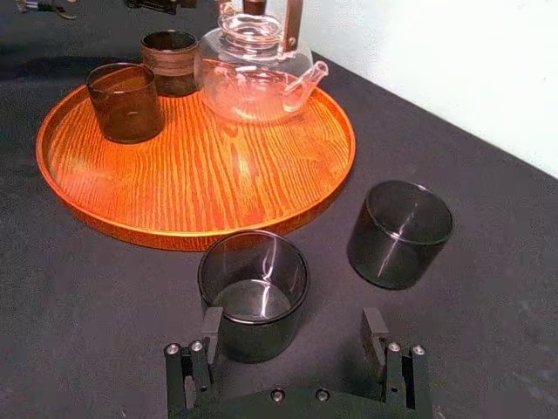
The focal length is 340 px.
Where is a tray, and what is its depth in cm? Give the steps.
Position in the image: (191, 184)
Opposite edges: (39, 167), (350, 170)
Size in the image = sqrt((350 - 39)**2 + (170 - 167)**2) = 311 px
Actual size ~ 28.6 cm
Depth = focal length * actual size / size in the image = 340 * 28.6 / 311 = 31.3 cm
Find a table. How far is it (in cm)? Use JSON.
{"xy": [489, 332], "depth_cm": 24.9}
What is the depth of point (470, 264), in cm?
29.2
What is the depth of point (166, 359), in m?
0.15
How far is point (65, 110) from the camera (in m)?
0.39
